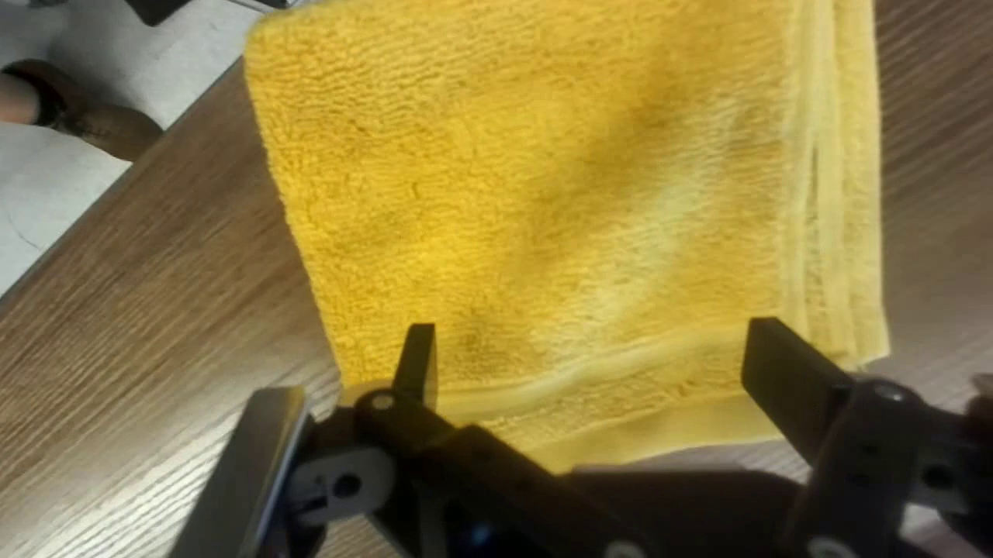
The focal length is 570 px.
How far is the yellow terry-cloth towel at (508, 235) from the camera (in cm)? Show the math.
Actual size ~ 18.1 cm
Endpoints: (293, 235), (879, 235)
Apparent size = 879 - 293 = 586 px
Distance from the camera = focal length * actual size / apparent size = 570 * 18.1 / 586 = 17.6 cm
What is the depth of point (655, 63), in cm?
16.2
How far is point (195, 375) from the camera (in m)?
0.228
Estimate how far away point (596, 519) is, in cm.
7.5
